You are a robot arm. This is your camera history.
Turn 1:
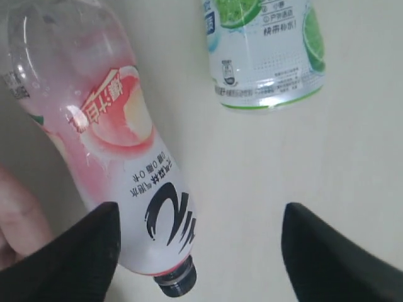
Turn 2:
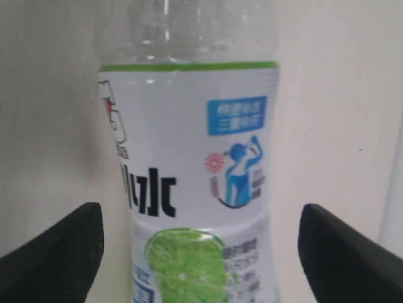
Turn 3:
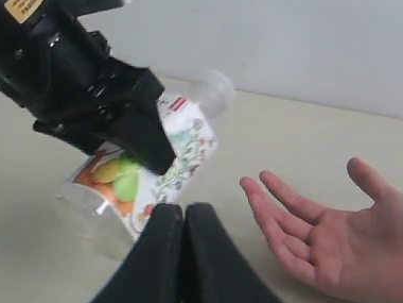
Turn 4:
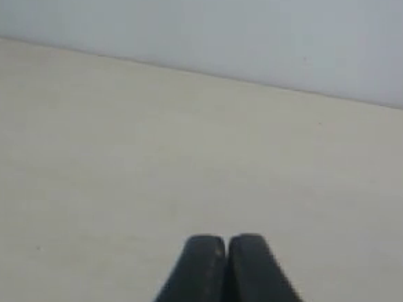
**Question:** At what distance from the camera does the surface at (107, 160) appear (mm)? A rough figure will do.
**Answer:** 729 mm

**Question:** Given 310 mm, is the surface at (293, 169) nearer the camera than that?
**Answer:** no

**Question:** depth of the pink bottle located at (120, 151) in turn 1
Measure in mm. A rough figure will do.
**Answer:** 166 mm

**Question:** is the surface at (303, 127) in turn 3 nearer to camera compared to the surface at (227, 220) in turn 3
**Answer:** no

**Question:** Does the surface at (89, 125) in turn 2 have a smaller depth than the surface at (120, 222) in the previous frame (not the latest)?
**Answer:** yes

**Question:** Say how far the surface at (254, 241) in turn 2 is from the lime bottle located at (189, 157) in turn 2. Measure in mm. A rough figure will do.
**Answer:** 43 mm

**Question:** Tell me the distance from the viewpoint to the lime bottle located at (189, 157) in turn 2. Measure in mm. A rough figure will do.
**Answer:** 102 mm

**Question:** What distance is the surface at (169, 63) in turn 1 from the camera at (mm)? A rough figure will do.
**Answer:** 220 mm

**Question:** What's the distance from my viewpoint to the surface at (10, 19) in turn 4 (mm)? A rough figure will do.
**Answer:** 1059 mm

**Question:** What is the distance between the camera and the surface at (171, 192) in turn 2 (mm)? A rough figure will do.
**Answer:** 106 mm

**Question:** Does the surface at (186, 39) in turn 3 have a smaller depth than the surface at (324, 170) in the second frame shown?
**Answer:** no

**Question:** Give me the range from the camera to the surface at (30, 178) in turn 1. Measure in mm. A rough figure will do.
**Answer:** 219 mm

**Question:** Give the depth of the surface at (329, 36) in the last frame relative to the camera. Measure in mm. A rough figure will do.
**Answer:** 783 mm

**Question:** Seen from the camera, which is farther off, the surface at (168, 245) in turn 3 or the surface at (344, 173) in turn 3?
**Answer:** the surface at (344, 173) in turn 3

